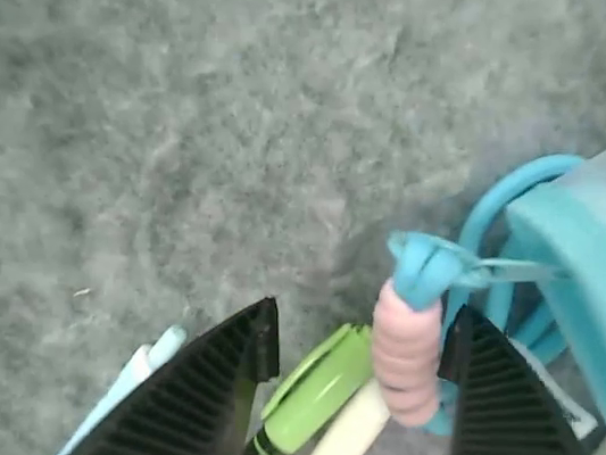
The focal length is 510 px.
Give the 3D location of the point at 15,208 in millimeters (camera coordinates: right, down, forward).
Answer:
(-74, -5, 134)

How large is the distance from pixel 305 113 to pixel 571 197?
68 millimetres

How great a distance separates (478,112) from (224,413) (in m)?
0.097

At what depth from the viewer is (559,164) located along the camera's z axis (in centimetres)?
13.9

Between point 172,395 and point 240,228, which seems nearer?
point 172,395

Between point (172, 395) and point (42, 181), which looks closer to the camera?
point (172, 395)

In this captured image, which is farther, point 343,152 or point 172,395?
point 343,152

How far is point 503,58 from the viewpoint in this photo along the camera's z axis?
0.133m

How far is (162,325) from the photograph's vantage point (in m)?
0.146

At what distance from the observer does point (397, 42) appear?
12.9cm

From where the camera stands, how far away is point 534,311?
0.153 metres

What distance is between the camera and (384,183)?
0.139m

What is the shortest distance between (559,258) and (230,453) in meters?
0.084

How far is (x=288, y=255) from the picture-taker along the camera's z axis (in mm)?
143

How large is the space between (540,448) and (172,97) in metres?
0.111

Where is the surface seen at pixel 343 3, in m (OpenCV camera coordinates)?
(0.010, -0.054, 0.126)

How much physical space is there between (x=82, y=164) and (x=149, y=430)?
73 millimetres

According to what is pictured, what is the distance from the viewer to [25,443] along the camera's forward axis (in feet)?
0.505

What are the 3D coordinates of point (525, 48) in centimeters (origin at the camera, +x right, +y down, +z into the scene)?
(5.7, -4.6, 13.2)

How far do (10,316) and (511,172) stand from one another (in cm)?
14.2

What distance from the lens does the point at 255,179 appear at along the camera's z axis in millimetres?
136
